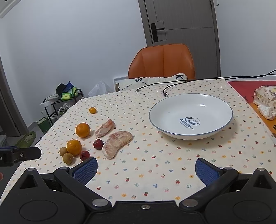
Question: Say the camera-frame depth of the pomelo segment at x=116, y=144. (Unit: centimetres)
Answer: roughly 34.1 cm

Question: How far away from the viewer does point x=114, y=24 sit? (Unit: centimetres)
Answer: roughly 162.9 cm

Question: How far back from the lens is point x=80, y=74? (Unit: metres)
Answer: roughly 1.968 m

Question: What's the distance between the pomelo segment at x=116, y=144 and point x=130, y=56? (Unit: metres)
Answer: roughly 1.650 m

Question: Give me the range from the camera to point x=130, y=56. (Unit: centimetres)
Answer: roughly 180.2 cm

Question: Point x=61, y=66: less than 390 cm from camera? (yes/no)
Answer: yes

